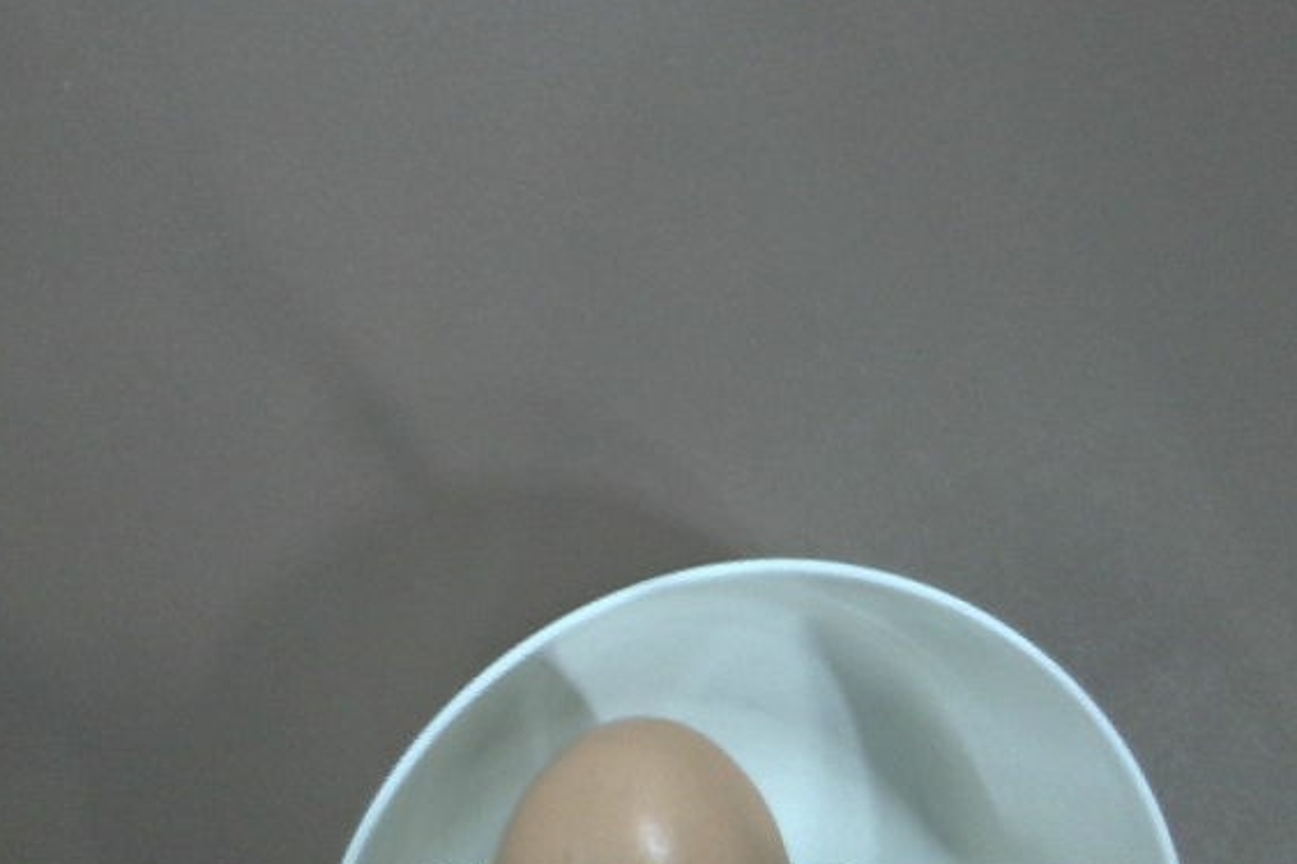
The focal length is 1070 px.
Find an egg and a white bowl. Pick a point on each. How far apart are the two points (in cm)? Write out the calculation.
Egg: pixel (641, 809), depth ~ 14.4 cm
White bowl: pixel (922, 752), depth ~ 17.8 cm
Gap across the image ~ 5.0 cm
Depth gap = 17.8 - 14.4 = 3.4 cm
Total distance = sqrt(gap across the image**2 + depth gap**2) = sqrt(5.0**2 + 3.4**2) = 6.0 cm
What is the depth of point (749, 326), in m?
0.19
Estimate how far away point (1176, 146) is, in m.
0.20
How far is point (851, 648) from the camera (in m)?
0.18
